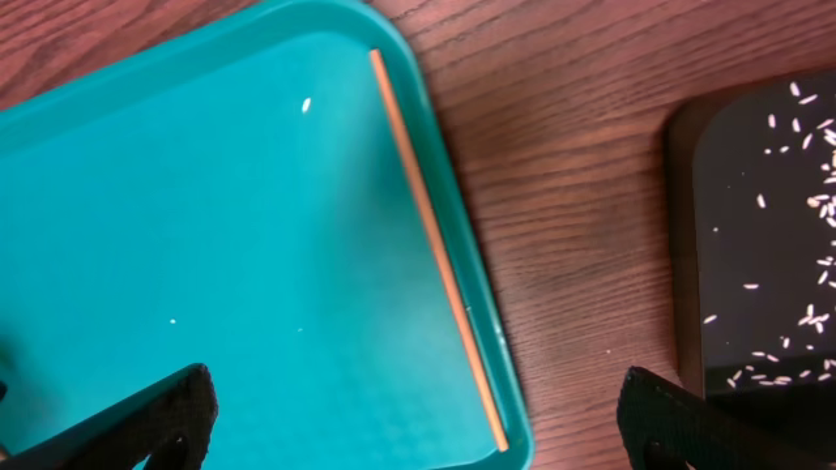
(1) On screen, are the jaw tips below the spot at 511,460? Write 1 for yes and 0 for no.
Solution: 0.
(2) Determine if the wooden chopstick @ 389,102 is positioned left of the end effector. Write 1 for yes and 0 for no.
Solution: 1
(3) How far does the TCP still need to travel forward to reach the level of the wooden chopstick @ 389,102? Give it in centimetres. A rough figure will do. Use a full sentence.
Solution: For the fingertips to be even with the wooden chopstick @ 389,102, the arm must advance 13 centimetres.
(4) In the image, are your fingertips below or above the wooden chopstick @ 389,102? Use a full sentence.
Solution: The fingertips appear below the wooden chopstick @ 389,102 in the image.
